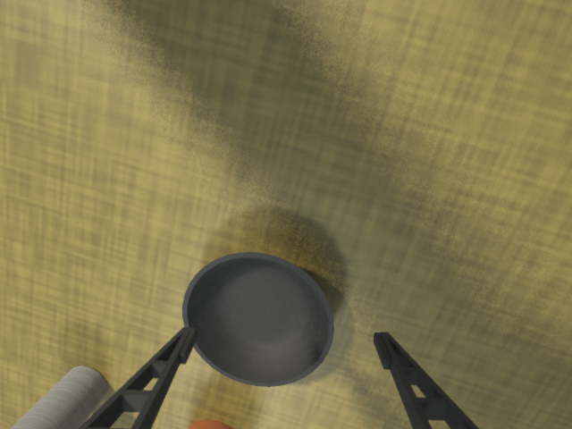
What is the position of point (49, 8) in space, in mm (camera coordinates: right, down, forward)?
(-128, -111, 185)

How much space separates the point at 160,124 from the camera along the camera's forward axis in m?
0.195

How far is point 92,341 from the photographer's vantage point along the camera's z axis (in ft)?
0.818

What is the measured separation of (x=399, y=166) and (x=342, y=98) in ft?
0.153

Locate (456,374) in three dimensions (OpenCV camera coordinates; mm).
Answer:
(107, 100, 214)

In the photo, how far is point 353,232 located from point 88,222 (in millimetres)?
168

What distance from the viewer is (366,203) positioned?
0.626ft

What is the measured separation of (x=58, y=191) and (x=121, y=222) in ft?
0.145

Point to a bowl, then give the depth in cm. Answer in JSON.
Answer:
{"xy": [258, 319], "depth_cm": 21.8}

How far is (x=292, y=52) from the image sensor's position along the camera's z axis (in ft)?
0.570

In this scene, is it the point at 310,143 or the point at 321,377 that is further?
the point at 321,377

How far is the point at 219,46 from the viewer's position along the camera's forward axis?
17.8 centimetres

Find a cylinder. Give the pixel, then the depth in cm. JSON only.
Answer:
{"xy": [67, 401], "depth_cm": 22.9}

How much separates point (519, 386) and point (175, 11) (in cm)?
29.3

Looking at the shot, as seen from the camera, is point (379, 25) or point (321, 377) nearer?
point (379, 25)

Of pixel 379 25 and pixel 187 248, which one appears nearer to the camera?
pixel 379 25

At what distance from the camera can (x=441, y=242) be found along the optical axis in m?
0.191

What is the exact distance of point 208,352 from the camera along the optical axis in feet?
0.695

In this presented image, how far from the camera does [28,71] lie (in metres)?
0.197
